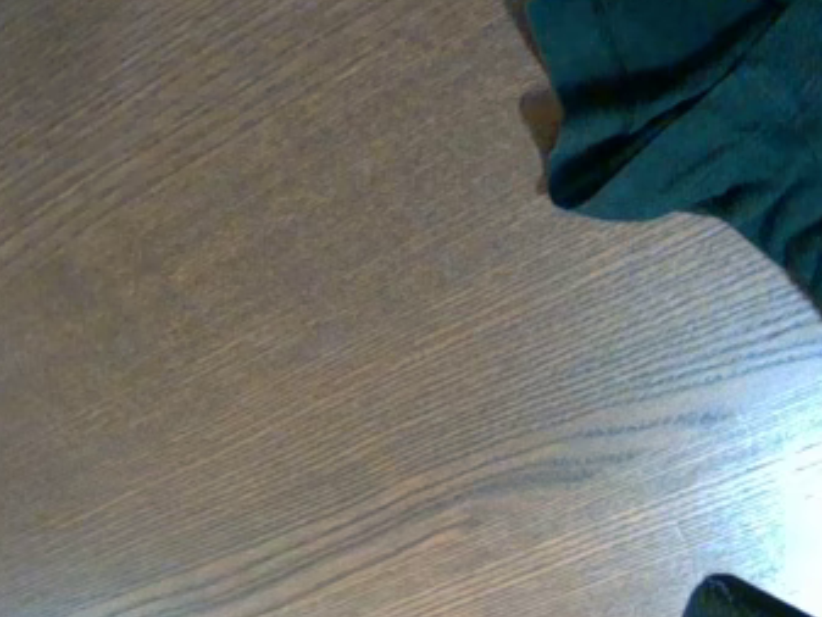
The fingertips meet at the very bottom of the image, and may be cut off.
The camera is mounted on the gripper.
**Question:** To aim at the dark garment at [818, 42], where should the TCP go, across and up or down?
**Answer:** 15.3 centimetres to the right / 4.9 centimetres up

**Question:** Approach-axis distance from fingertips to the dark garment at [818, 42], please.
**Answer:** 18.1 centimetres

